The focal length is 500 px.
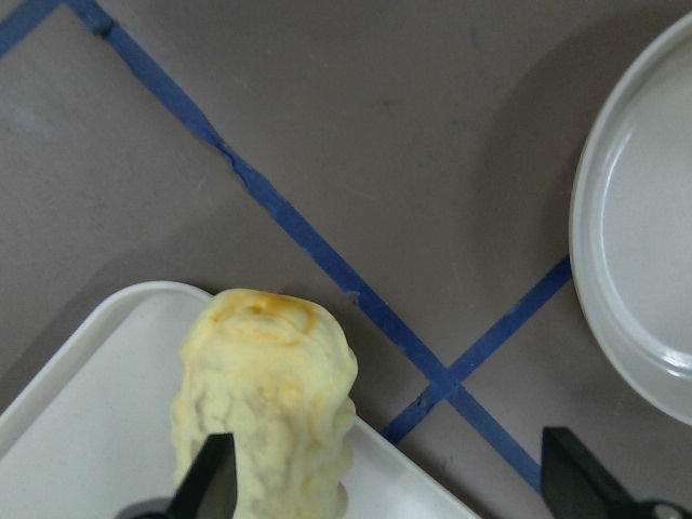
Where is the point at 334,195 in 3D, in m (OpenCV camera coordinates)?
(-0.006, -0.028, 0.218)

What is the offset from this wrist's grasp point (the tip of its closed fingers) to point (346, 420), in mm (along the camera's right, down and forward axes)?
(-12, -1, 17)

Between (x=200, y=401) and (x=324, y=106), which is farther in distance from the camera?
(x=324, y=106)

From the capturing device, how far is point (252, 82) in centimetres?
21.0

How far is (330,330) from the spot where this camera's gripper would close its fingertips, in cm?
4.2

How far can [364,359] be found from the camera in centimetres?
22.7

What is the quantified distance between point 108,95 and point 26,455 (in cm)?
15.7

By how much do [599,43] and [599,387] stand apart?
0.521ft

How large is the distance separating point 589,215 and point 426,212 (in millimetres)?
69

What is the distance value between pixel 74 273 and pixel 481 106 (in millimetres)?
189

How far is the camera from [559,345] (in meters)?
0.236

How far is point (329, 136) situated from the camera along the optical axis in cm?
21.6

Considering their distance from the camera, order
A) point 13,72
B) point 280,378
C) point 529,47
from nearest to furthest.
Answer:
1. point 280,378
2. point 13,72
3. point 529,47

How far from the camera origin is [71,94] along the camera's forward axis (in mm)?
203

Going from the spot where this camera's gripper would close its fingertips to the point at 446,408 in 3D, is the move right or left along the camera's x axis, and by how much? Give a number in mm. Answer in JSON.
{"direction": "right", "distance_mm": 34}

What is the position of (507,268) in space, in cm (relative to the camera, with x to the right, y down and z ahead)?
(7.3, 0.4, 23.0)

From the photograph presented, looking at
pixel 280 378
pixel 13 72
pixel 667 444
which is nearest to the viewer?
pixel 280 378

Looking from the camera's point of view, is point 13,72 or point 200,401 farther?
point 13,72

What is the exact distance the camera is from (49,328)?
21.2 centimetres

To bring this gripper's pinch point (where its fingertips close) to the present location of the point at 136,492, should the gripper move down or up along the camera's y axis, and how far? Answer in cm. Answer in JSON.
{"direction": "down", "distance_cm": 4.5}

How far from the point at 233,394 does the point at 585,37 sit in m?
0.211

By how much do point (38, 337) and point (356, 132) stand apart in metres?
0.161

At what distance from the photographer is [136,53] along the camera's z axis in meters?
0.204

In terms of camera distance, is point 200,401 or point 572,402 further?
point 572,402

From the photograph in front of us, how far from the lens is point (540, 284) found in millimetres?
232

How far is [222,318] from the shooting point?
0.179 meters

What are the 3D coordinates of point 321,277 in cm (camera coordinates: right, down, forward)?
(-1.2, 0.8, 22.2)
